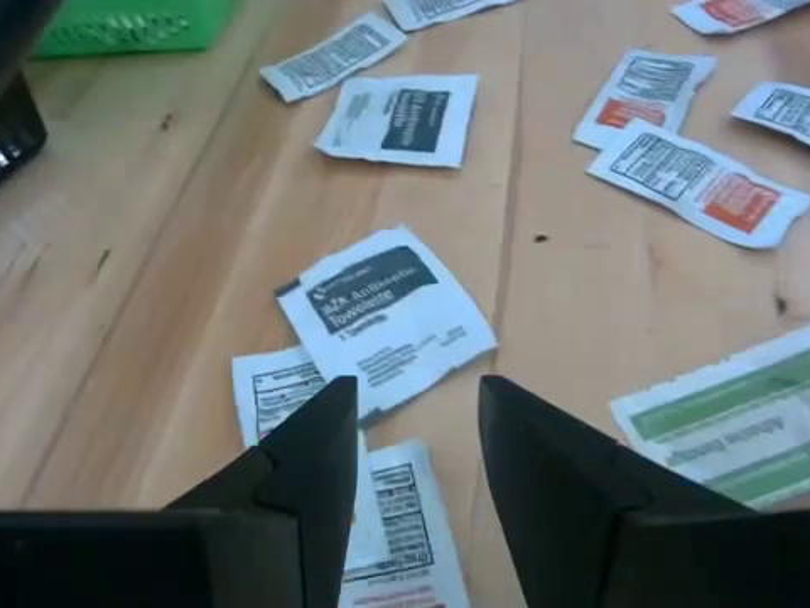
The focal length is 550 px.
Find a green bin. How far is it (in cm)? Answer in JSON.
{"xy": [100, 26], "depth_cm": 25.9}
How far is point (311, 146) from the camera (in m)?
0.216
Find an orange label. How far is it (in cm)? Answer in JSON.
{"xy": [741, 200], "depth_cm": 17.1}
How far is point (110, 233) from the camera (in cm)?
20.3
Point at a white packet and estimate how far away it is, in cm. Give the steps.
Location: (655, 162)
Edge pixels: (611, 143), (786, 227)
Span in the image = √((786 − 611)² + (227 − 143)²) = 194 px
Actual span ≈ 6.0 cm
Distance from the camera = focal length × actual span / span in the image = 550 × 6.0 / 194 = 17.0 cm
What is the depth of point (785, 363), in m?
0.140
